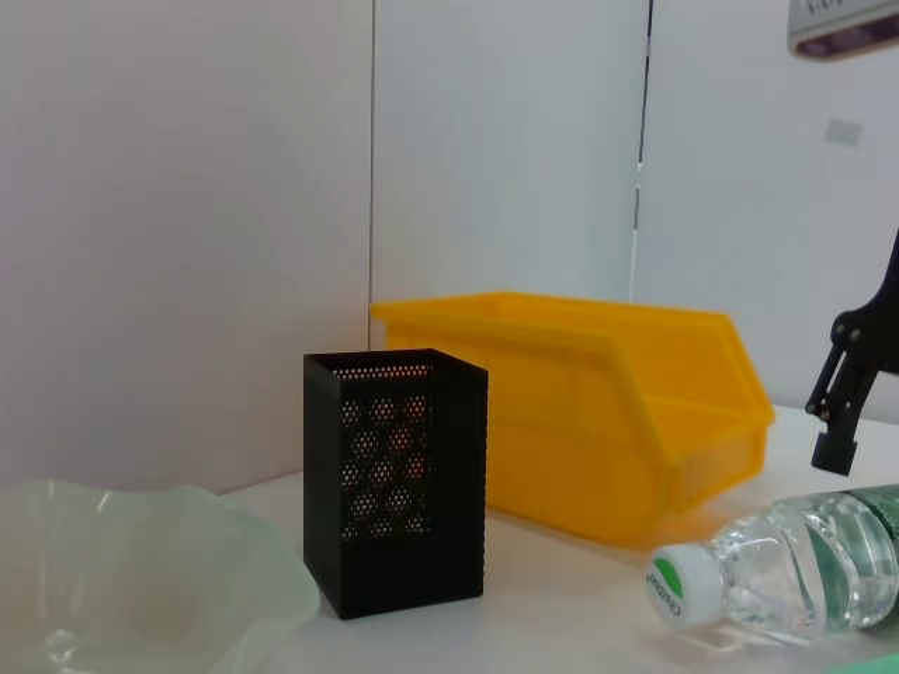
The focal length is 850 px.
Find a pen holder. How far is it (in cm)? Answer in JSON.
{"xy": [395, 479], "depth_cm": 37.7}
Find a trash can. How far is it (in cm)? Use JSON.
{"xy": [590, 423], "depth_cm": 45.1}
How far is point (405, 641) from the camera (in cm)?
36.0
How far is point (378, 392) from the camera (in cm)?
36.7
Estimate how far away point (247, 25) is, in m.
0.509
